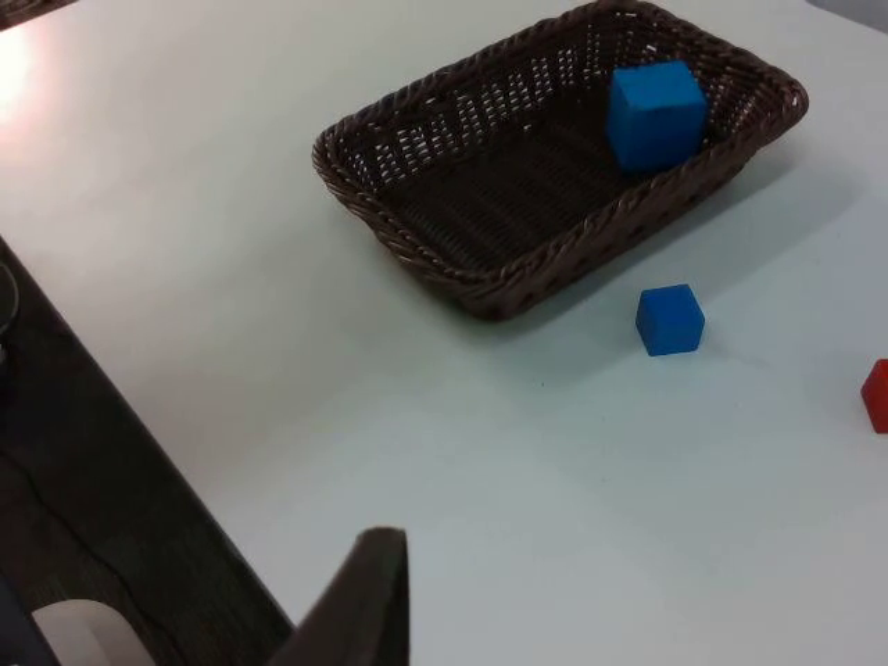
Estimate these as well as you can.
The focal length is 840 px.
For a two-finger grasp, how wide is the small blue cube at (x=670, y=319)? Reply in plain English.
4.1 cm wide.
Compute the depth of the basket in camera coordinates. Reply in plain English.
61.8 cm or so.
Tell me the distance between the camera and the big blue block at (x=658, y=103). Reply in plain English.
Around 56.3 cm.
